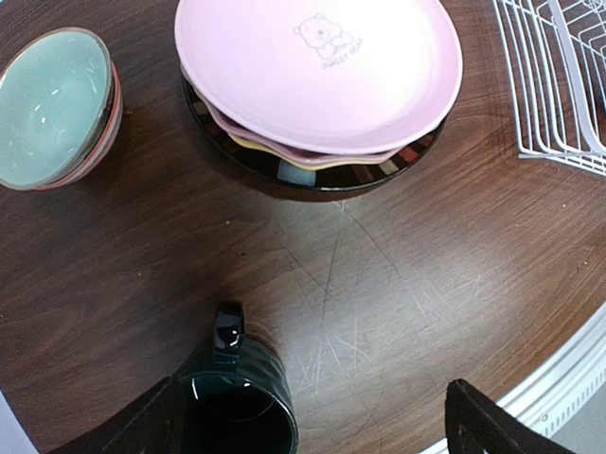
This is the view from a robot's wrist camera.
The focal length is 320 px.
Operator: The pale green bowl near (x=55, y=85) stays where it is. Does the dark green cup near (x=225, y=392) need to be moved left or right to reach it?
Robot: left
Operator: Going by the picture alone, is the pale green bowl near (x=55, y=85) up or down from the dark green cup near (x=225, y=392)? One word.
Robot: up
